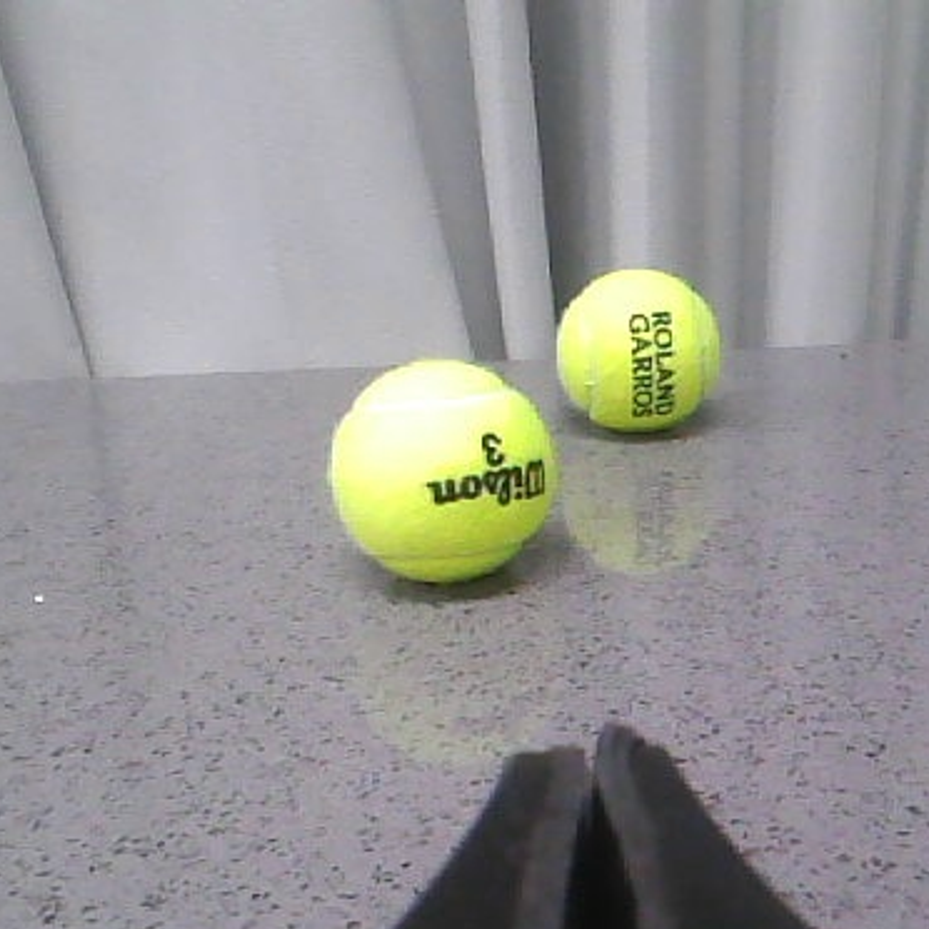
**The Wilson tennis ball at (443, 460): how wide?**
Around 6.5 centimeters

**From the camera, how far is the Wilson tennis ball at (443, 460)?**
Around 34.6 centimeters

